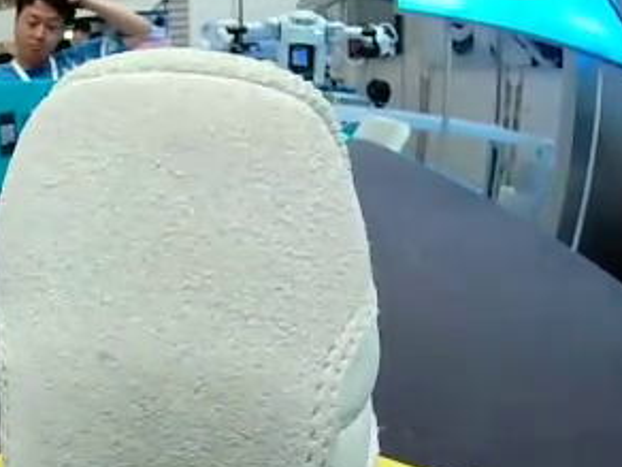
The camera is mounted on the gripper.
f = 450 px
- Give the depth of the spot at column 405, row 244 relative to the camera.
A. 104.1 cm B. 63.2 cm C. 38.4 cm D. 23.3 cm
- C
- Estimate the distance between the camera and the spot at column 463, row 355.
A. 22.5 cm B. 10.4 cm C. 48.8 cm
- A
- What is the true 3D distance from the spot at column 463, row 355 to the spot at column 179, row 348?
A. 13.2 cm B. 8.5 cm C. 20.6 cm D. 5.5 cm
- C
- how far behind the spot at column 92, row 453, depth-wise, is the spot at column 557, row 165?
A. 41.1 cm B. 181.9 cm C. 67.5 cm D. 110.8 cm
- B
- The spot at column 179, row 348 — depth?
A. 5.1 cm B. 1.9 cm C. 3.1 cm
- A
